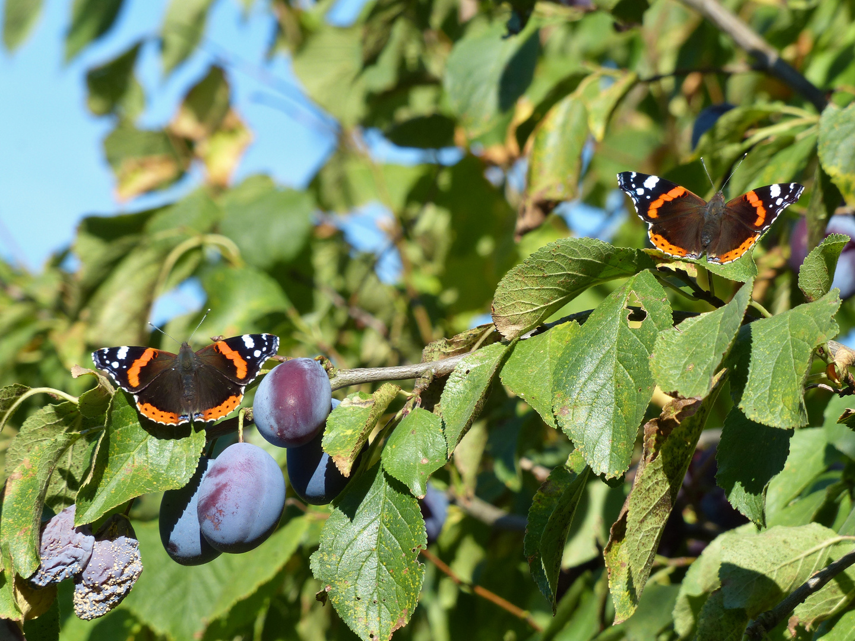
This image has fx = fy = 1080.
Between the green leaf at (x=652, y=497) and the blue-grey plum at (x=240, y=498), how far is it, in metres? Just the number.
0.135
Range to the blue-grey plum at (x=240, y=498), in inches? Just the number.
14.2
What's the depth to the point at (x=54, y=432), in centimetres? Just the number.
37.3
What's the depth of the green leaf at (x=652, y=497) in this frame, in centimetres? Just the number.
32.4
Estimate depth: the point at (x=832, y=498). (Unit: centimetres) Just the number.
42.8
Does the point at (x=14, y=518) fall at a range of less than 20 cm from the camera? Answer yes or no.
No
